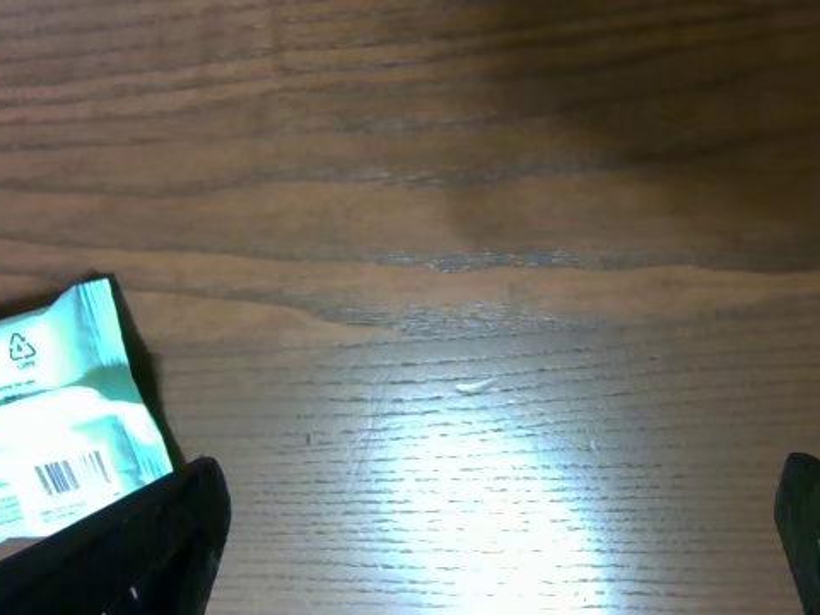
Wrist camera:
To be level with the teal packet at pixel (58, 446), the gripper must still advance seven centimetres.
With respect to the gripper tips, the lateral displacement of the teal packet at pixel (58, 446) is fourteen centimetres to the left.
